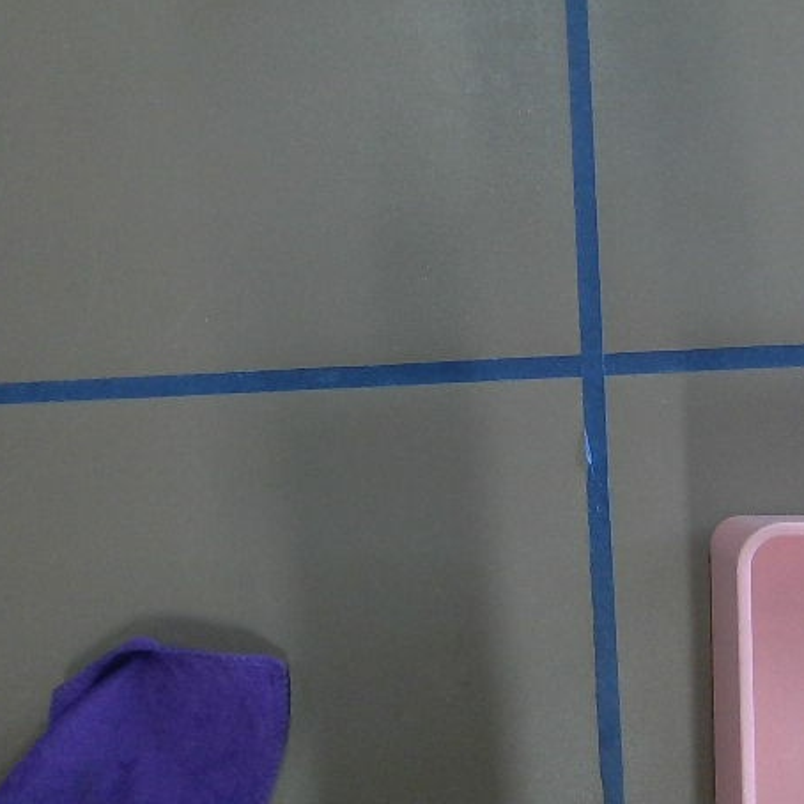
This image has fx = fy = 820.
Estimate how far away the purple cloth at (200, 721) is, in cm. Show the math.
Actual size ≈ 10.5 cm
Edges: (50, 721), (287, 721)
Size in pixels = 287 - 50 = 237 px
Distance = focal length · actual size / size in pixels = 820 · 10.5 / 237 = 36.3 cm
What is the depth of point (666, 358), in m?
0.370
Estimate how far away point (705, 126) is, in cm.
37.5
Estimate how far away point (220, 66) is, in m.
0.390
